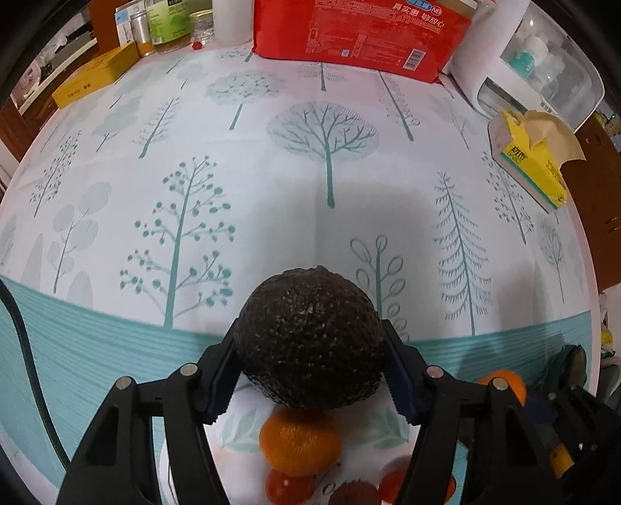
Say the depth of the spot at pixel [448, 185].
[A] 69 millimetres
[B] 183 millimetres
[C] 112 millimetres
B
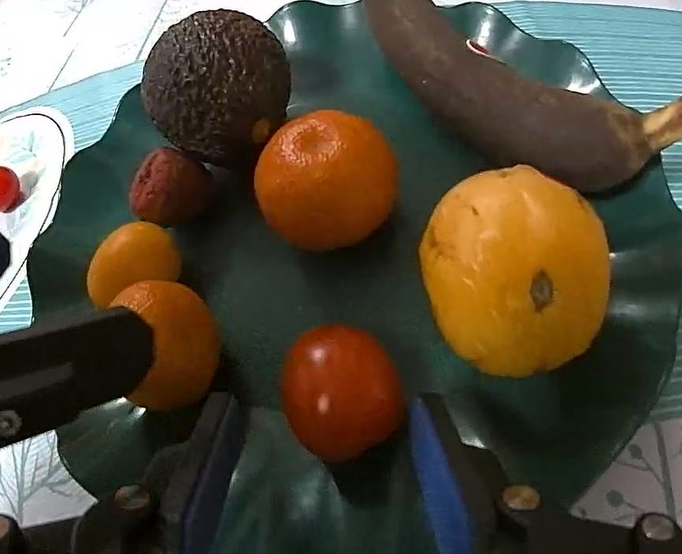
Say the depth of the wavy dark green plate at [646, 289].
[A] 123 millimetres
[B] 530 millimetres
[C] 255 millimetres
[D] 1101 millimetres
A
